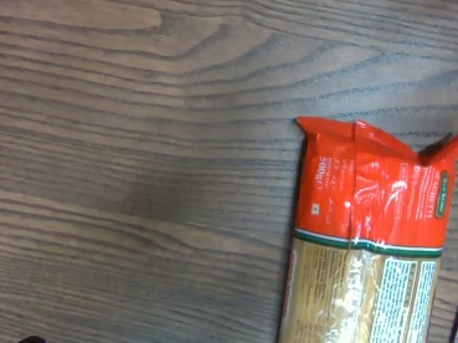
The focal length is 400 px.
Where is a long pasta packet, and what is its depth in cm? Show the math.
Pixel: (375, 185)
Edges: (288, 277), (432, 292)
Size in pixels = √((432 − 288)² + (292 − 277)²) = 145 px
Physical size ≈ 7.8 cm
Distance from the camera = focal length × physical size / size in pixels = 400 × 7.8 / 145 = 21.5 cm
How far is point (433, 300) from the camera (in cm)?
23.0
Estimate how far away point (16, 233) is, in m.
0.253
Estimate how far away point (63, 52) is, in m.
0.238
